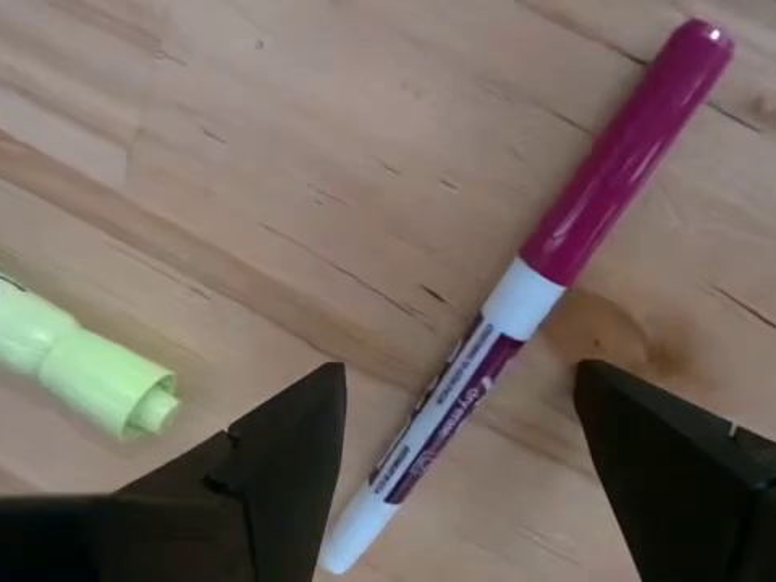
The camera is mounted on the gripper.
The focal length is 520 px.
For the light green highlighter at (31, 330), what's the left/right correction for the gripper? left by 94 mm
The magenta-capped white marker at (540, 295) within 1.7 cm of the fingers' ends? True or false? false
